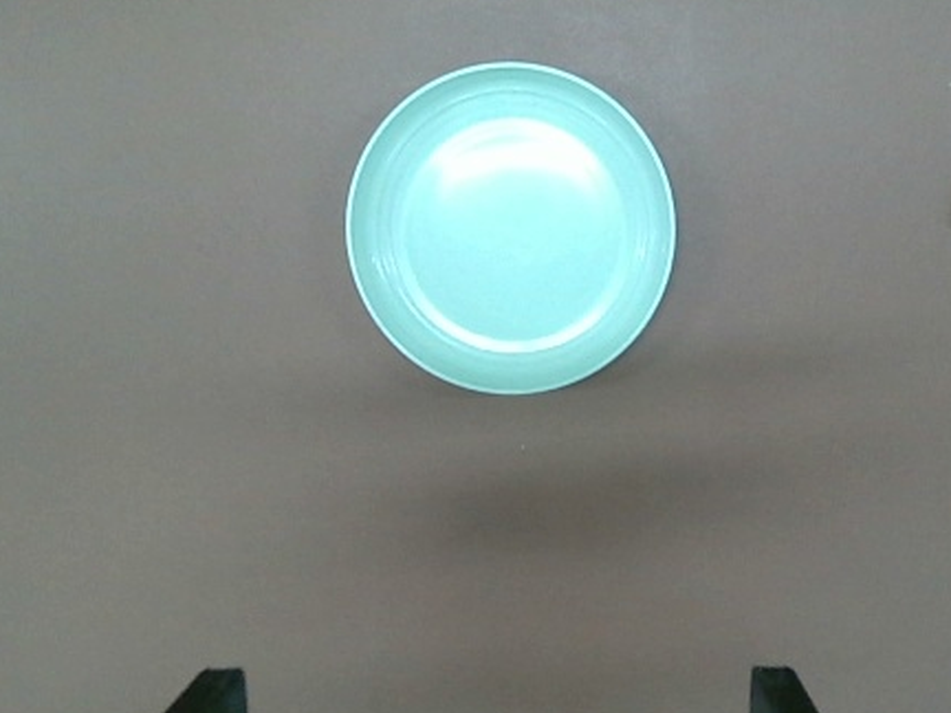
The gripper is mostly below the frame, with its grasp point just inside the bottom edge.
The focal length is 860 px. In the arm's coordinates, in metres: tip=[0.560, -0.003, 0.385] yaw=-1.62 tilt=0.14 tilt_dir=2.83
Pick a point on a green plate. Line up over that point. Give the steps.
Green plate: at (511, 212)
Spot straight below the gripper: (559, 328)
Offset right in the picture ≈ -0.028 m
Offset up in the picture ≈ 0.074 m
Picture right, in the arm's axes = (cos(yaw), sin(yaw)) = (cos(-1.62), sin(-1.62)) = (-0.049, -0.999)
Picture up, in the arm's axes = (-sin(yaw), cos(yaw)) = (0.999, -0.049)
Move = offset right × picture right + offset up × picture up = -0.028 × (-0.049, -0.999) + 0.074 × (0.999, -0.049) = (0.075, 0.024) m
Target = tip + move = (0.560, -0.003) + (0.075, 0.024) = (0.635, 0.021) m
Distance to move = √(0.075² + 0.024²) = 0.079 m
Already lined up (within 0.02 m)? 0.079 ≥ 0.02, so no
